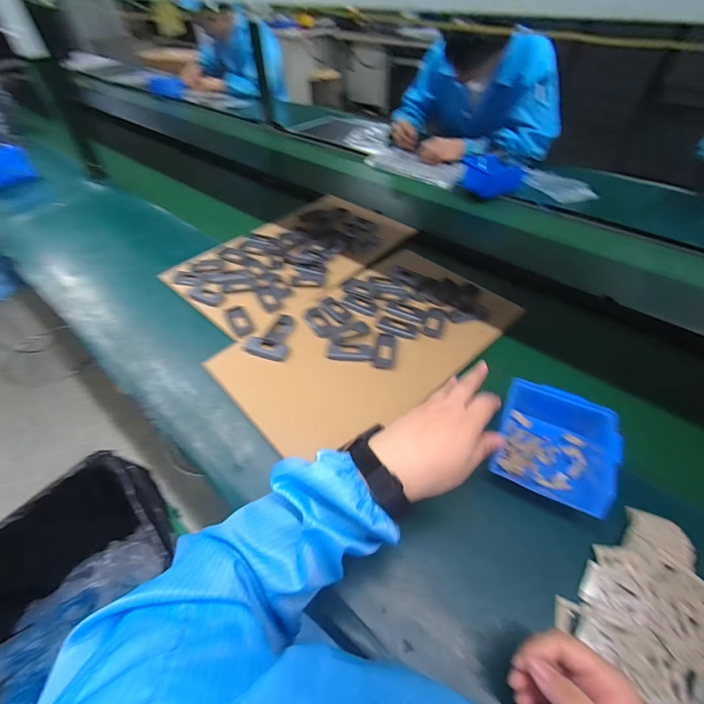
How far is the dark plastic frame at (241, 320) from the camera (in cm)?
64.0
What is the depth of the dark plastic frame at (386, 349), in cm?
59.1
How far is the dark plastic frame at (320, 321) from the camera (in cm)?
63.0
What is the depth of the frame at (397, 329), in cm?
62.4
